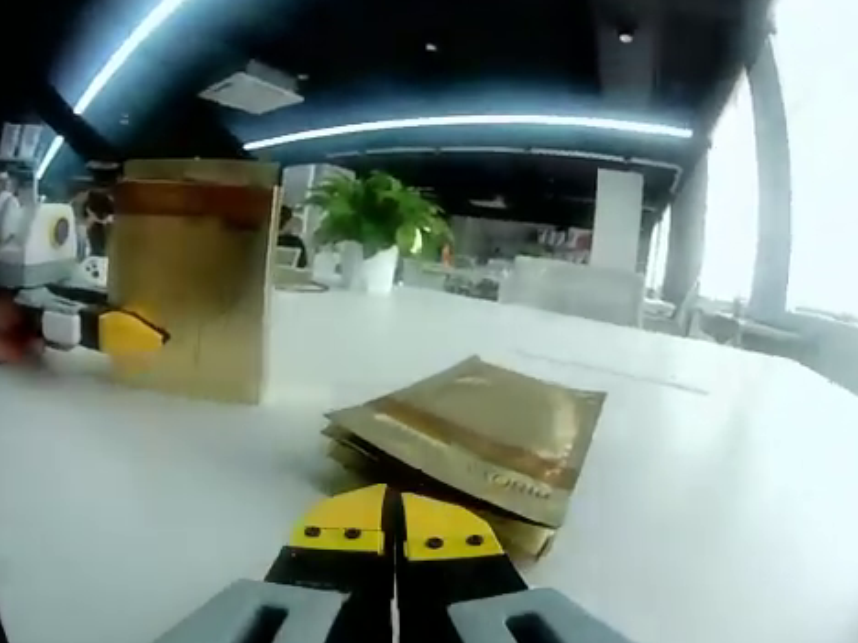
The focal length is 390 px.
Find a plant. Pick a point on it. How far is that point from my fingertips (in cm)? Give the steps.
Where the fingertips would meet: at (440, 463), depth ~ 12.8 cm
Plant: at (378, 211), depth ~ 90.5 cm
Forward = object depth - fingertip depth = 90.5 - 12.8 = 77.7 cm
Right of the fingertips ~ -8.2 cm
Down from the fingertips ~ -27.6 cm
Total distance = sqrt(forward**2 + right**2 + down**2) = sqrt(77.7**2 + (-8.2)**2 + (-27.6)**2) = 82.9 cm
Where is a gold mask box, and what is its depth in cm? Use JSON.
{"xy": [195, 220], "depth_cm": 22.5}
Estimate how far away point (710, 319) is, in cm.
161.0
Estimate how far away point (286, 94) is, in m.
3.557
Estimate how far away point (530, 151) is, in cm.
484.4
